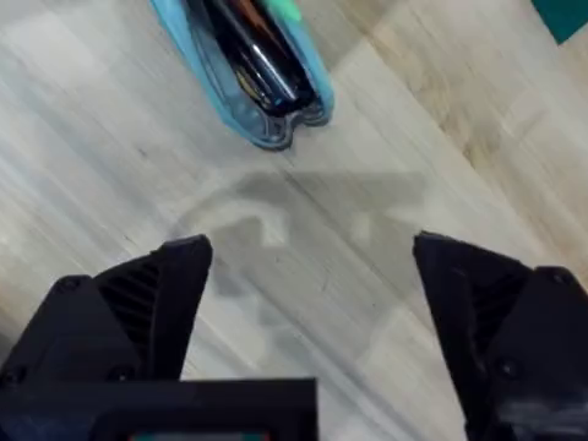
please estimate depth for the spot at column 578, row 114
41.8cm.
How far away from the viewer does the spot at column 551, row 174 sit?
42.4cm.
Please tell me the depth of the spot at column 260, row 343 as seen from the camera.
42.3cm.
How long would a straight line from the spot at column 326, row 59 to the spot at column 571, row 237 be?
29.6cm.
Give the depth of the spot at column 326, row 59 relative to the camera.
39.2cm.
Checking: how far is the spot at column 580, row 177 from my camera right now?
42.7cm.
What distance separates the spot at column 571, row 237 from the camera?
43.5cm.
